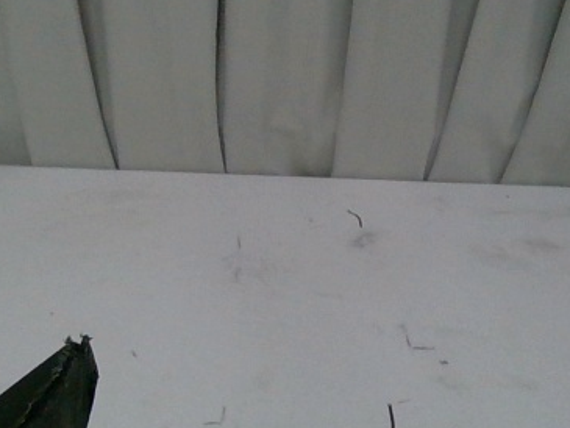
how far between point (206, 130) and point (96, 278)
(in inches) Answer in JSON.
Answer: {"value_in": 8.3}
How far is point (96, 278) from me, looking through this camera? (in inches) Answer in JSON.
Answer: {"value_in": 21.3}
Give the depth of point (164, 299) relative to the camera. (in inches) Answer in JSON.
Answer: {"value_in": 20.5}
